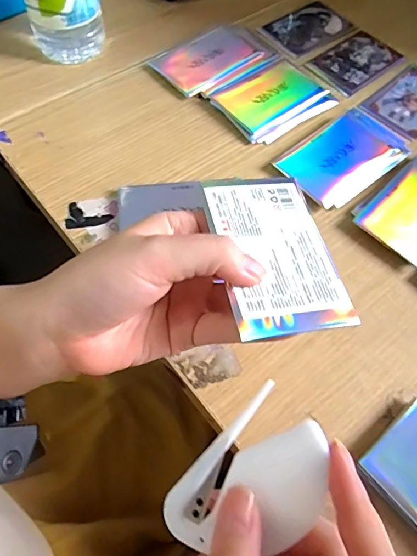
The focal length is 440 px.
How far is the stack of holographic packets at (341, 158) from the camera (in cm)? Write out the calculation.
Endpoints: (302, 190), (386, 126)
Physical size ≈ 8.8 cm
Size in the image = sqrt((386 - 302)^2 + (190 - 126)^2) = 106 px
Depth = focal length * physical size / size in the image = 440 * 8.8 / 106 = 36.5 cm
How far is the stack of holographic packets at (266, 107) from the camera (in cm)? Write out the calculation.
Endpoints: (210, 96), (338, 102)
Physical size ≈ 11.5 cm
Size in the image = sqrt((338 - 210)^2 + (102 - 96)^2) = 128 px
Depth = focal length * physical size / size in the image = 440 * 11.5 / 128 = 39.5 cm
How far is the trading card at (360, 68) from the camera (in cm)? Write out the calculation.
Endpoints: (306, 66), (403, 57)
Physical size ≈ 9.7 cm
Size in the image = sqrt((403 - 306)^2 + (66 - 57)^2) = 97 px
Depth = focal length * physical size / size in the image = 440 * 9.7 / 97 = 44.0 cm
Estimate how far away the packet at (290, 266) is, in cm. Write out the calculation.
Endpoints: (260, 179), (300, 333)
Physical size ≈ 8.0 cm
Size in the image = sqrt((300 - 260)^2 + (333 - 179)^2) = 159 px
Depth = focal length * physical size / size in the image = 440 * 8.0 / 159 = 22.1 cm
